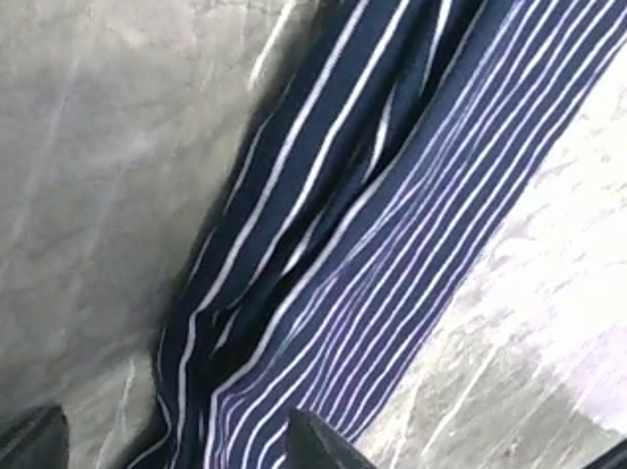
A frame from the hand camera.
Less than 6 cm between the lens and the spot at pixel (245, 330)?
no
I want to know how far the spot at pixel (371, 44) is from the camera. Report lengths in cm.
13.4 cm
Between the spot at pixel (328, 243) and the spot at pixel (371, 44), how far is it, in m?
0.034 m
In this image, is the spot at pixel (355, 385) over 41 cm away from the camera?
no
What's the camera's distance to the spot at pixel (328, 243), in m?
0.143 m
